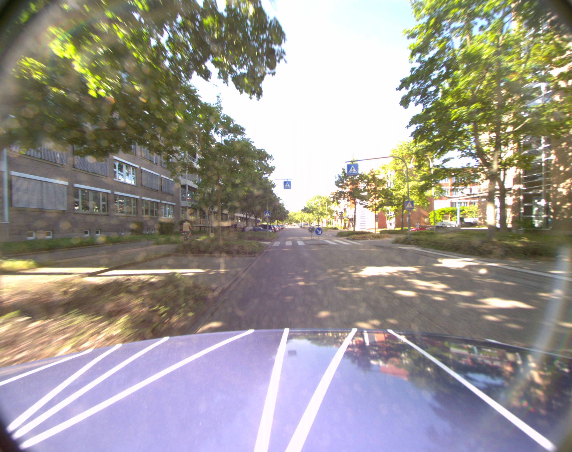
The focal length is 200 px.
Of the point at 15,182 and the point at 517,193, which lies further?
the point at 517,193

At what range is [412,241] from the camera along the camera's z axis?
13.0m

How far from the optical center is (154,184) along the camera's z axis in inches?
1047

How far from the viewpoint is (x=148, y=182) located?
2521 cm

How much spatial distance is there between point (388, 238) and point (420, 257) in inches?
375

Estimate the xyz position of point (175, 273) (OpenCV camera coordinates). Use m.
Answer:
(-3.86, 1.57, 6.97)

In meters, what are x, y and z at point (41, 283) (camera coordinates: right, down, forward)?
(-6.43, 1.44, 5.26)

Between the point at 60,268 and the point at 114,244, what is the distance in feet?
24.5

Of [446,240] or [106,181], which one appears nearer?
[446,240]

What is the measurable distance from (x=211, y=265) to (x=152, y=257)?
300cm

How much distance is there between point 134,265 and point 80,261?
8.94 feet

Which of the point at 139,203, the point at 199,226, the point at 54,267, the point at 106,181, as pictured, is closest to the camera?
the point at 54,267

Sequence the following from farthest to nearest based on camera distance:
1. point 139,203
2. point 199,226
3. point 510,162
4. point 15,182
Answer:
1. point 199,226
2. point 139,203
3. point 510,162
4. point 15,182

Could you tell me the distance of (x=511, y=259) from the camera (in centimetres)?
743

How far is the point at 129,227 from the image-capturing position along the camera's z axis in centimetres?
2006

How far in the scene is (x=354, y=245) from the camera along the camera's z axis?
14.6 metres

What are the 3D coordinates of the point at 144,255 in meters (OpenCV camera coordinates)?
(-6.96, 1.35, 9.82)

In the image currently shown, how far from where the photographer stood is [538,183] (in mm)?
15701

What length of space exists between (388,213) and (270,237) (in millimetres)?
38711

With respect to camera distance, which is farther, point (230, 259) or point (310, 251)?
point (310, 251)

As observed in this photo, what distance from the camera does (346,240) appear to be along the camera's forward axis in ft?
58.9

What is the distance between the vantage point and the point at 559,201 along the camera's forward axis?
1328 cm

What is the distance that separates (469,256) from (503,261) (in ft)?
3.66
